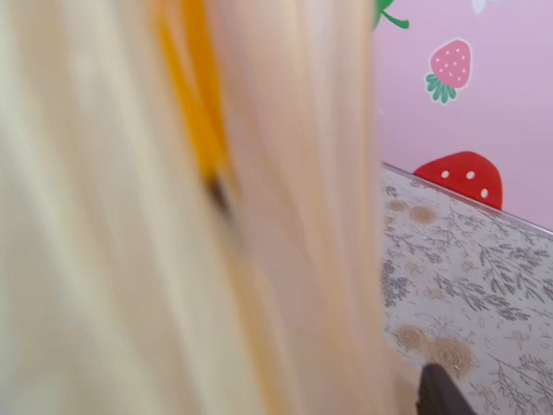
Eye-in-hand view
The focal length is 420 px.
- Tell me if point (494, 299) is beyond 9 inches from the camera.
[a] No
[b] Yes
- [b]
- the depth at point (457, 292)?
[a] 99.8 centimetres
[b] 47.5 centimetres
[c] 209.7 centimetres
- [b]
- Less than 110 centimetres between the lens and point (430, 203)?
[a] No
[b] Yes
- [b]
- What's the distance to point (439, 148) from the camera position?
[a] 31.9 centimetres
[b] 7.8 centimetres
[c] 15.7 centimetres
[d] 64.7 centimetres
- [d]
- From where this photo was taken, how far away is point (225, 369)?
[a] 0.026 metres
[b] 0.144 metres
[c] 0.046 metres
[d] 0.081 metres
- [b]
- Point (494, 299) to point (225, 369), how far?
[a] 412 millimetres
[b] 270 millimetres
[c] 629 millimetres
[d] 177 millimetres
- [a]
